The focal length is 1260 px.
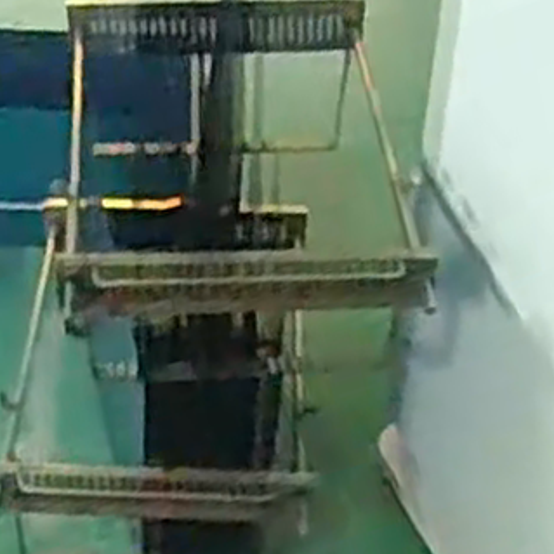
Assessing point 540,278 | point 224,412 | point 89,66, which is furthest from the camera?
point 89,66

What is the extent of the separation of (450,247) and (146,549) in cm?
59.8

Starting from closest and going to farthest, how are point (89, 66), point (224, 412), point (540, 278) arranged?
1. point (540, 278)
2. point (224, 412)
3. point (89, 66)

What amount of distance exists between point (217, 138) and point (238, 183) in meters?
0.07

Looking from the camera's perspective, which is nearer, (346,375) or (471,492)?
(471,492)

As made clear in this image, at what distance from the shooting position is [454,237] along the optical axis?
1563 mm

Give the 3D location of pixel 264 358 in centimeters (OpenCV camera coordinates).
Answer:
(-1.5, 10.1, 156.1)

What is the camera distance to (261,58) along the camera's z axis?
5.860 ft

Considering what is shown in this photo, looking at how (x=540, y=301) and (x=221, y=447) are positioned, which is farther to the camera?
(x=221, y=447)

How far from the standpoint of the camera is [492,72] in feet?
4.59

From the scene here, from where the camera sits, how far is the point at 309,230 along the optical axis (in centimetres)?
195.5

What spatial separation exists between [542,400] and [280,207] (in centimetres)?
57.8

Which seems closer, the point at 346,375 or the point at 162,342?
the point at 162,342

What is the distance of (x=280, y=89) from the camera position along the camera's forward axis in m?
1.83

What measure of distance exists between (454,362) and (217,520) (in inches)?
15.41

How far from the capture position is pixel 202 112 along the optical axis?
176.4 cm

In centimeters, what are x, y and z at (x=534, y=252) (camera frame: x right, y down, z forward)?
(28.6, -2.7, 140.5)

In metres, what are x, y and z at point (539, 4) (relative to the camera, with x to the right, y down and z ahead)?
(0.268, -0.279, 1.288)

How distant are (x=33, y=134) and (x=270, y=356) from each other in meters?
0.73

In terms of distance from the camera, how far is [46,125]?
2.07m

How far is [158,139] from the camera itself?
1788 mm

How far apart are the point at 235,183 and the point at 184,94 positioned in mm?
155

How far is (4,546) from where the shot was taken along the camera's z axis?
1.74 meters
